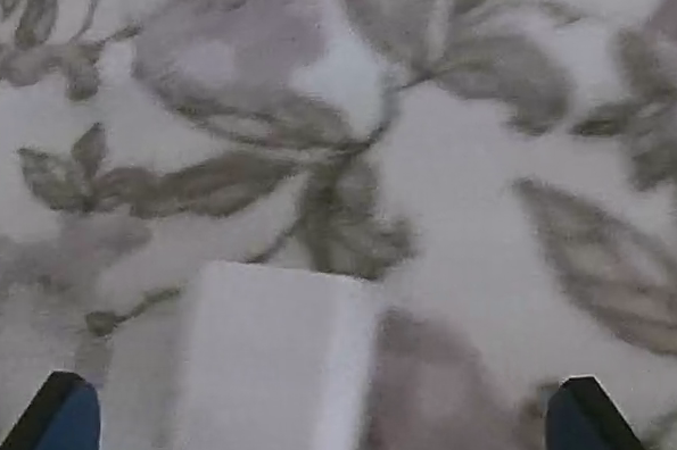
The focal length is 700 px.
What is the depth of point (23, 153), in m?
0.196
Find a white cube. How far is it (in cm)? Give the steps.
Position in the image: (275, 373)
Edges: (176, 356), (371, 386)
Span in pixels = √((371 - 176)² + (386 - 356)²) = 197 px
Real span ≈ 4.0 cm
Depth = focal length × real span / span in pixels = 700 × 4.0 / 197 = 14.2 cm
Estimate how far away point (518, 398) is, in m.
0.146
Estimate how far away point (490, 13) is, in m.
0.167
